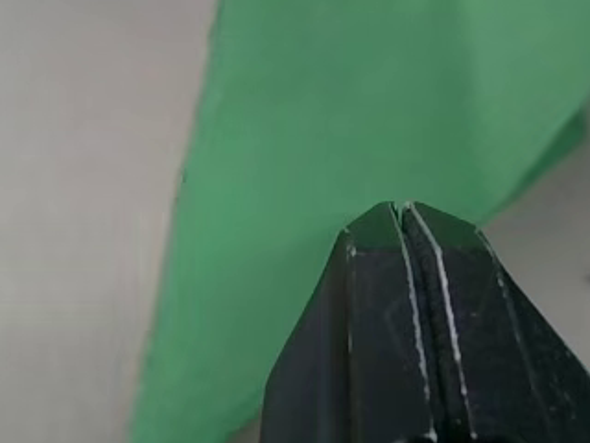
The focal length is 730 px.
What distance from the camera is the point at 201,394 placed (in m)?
0.102

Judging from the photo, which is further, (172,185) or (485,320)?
(172,185)

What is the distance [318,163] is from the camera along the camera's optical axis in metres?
0.113

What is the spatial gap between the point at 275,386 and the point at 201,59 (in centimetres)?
7.8

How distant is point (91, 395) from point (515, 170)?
0.236 ft

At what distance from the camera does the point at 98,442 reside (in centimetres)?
10.3

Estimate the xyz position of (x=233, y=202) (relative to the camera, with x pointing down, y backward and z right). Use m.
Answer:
(-0.003, -0.112, -0.009)

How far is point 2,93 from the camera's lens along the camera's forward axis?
125 mm

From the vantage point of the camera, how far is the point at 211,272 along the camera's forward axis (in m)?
0.109

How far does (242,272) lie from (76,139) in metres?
0.039

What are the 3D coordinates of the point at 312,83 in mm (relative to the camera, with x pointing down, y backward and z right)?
(-23, -120, 3)

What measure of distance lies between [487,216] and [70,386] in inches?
2.63

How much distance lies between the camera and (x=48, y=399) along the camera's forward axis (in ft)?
0.344

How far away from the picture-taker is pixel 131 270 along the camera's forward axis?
0.114 m

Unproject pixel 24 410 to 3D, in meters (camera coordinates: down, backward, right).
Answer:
(0.026, -0.104, -0.037)

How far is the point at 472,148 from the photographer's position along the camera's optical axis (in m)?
0.117

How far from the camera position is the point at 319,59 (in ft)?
0.402

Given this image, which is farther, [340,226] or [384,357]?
[340,226]

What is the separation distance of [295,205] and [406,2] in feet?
0.151

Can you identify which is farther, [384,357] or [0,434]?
[0,434]
